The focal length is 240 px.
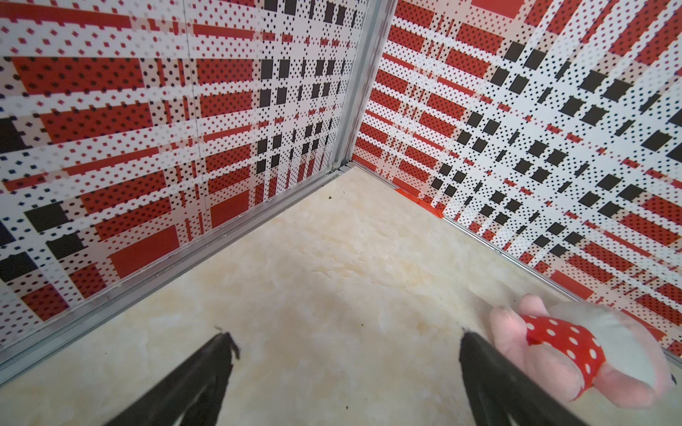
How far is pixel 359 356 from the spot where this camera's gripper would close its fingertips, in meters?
0.182

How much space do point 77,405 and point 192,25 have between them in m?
0.295

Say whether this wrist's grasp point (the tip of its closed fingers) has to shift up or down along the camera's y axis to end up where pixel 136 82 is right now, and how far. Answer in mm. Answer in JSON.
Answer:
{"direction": "up", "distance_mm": 152}

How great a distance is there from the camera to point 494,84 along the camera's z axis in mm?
394

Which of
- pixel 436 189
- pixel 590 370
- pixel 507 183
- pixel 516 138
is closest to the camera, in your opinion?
pixel 590 370

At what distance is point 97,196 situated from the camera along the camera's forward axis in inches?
8.69

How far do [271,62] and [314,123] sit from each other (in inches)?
5.96

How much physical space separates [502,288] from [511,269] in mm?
59

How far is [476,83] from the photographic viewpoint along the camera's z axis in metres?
0.405

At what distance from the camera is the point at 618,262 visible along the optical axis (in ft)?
1.361

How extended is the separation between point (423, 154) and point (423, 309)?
1.002ft

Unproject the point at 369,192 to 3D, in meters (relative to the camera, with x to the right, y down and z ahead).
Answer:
(0.047, -0.035, 0.475)

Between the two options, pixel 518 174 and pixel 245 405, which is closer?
pixel 245 405

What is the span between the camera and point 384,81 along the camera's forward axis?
0.476m

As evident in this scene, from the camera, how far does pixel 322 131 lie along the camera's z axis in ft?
1.602

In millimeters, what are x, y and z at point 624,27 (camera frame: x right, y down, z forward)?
(353, -217, 303)

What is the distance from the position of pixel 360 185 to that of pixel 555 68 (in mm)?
340

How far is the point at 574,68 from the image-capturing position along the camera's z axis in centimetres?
34.1

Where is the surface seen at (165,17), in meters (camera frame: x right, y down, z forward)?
(-0.147, -0.148, 0.196)

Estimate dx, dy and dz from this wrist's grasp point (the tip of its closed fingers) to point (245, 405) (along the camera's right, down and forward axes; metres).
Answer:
(-0.082, 0.099, 0.104)

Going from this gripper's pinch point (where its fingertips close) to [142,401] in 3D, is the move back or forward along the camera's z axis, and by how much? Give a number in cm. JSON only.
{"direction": "back", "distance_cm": 3.2}

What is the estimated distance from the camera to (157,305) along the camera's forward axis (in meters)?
0.232

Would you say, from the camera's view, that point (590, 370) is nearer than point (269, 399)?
No

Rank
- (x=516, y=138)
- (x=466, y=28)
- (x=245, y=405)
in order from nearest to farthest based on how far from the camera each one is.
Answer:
(x=245, y=405)
(x=466, y=28)
(x=516, y=138)

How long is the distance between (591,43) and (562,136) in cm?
11.6

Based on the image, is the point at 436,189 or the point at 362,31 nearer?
the point at 362,31

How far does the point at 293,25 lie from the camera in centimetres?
30.3
